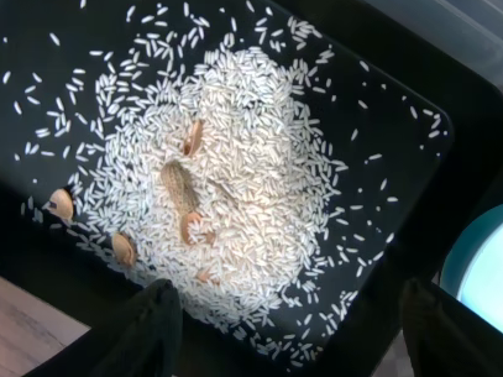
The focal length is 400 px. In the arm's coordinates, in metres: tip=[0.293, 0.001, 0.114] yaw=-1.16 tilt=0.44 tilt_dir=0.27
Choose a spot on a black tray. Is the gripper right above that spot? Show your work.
Black tray: pixel (35, 260)
Going straight down, the gripper lands at: (270, 218)
Error right in the picture: about -0.114 m
Error up in the picture: about -0.019 m
Picture right, in the arm's axes = (cos(yaw), sin(yaw)) = (cos(-1.16), sin(-1.16)) = (0.399, -0.917)
Picture up, in the arm's axes = (-sin(yaw), cos(yaw)) = (0.917, 0.399)
Move = error right * picture right + error up * picture up = -0.114 * (0.399, -0.917) + (-0.019) * (0.917, 0.399) = (-0.063, 0.097) m
New position = tip + move = (0.293, 0.001) + (-0.063, 0.097) = (0.230, 0.098) m
Length of the move = sqrt((-0.063)^2 + 0.097^2) = 0.116 m
Lined up (within 0.02 m)? 0.116 >= 0.02, so no
